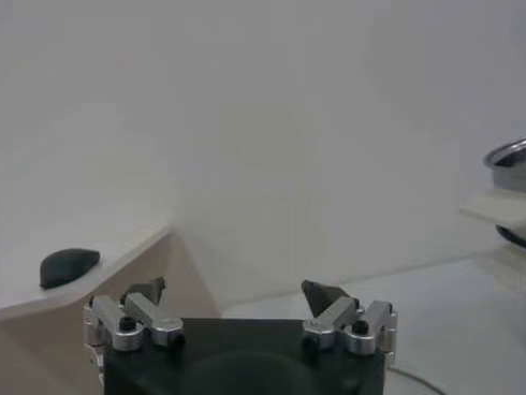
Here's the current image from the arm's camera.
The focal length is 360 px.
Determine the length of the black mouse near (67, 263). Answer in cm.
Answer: About 8.6 centimeters.
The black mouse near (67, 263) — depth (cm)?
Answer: About 47.4 centimeters.
